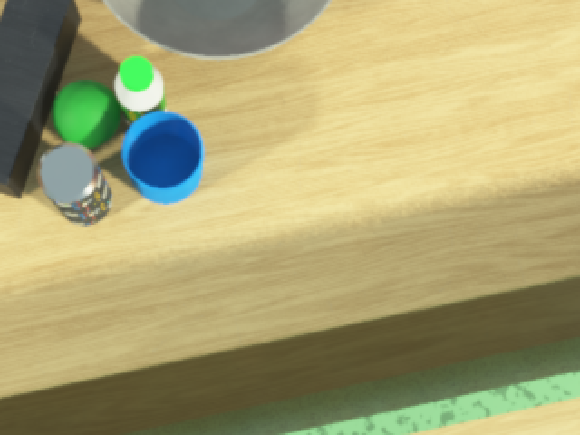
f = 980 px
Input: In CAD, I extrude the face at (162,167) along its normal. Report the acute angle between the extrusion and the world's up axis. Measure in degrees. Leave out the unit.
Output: 0
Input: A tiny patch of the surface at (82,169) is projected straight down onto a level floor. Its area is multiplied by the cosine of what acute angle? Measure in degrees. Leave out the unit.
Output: 1
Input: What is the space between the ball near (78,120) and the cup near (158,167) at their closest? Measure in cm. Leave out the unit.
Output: 2.0
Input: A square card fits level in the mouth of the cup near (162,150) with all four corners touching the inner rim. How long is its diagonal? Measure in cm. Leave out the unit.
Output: 7.1
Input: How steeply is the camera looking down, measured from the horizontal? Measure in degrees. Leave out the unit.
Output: 79
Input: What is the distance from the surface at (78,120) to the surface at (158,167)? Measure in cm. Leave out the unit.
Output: 10.0
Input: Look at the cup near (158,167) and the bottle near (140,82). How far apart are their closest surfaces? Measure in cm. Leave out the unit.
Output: 0.5
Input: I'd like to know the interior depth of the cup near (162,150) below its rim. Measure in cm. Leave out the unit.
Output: 7.4
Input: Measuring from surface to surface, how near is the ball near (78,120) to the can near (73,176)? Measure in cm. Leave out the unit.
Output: 1.9
